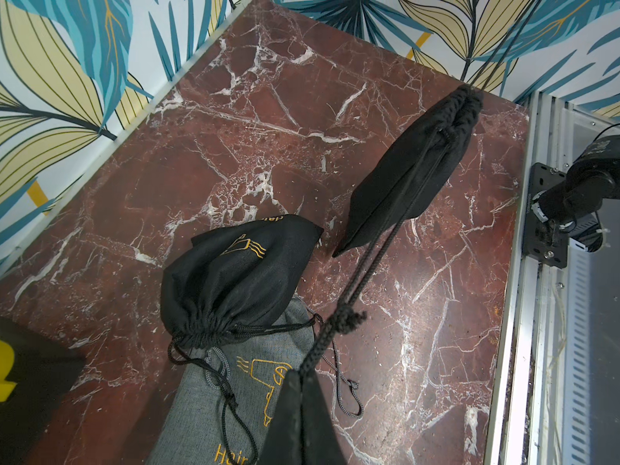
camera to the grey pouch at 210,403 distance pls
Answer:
That's 28.8 centimetres.
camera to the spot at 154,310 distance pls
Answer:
That's 36.7 centimetres.
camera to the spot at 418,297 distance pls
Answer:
That's 42.4 centimetres.
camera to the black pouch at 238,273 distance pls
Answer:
That's 26.3 centimetres.
